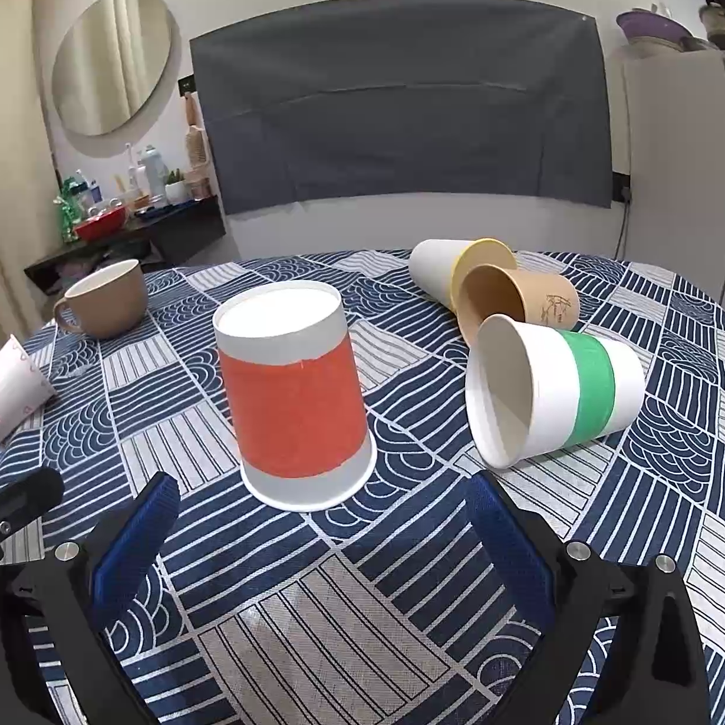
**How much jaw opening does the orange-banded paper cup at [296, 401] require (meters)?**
Roughly 0.057m.

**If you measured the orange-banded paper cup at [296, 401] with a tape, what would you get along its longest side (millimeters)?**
Roughly 109mm.

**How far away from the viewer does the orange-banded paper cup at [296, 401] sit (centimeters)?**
Roughly 13.8cm.

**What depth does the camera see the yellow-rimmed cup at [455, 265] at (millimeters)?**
Roughly 250mm.

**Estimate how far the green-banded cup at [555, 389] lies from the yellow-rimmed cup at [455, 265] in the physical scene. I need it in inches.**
Roughly 5.9in.

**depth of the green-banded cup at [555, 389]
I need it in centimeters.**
Roughly 12.8cm.

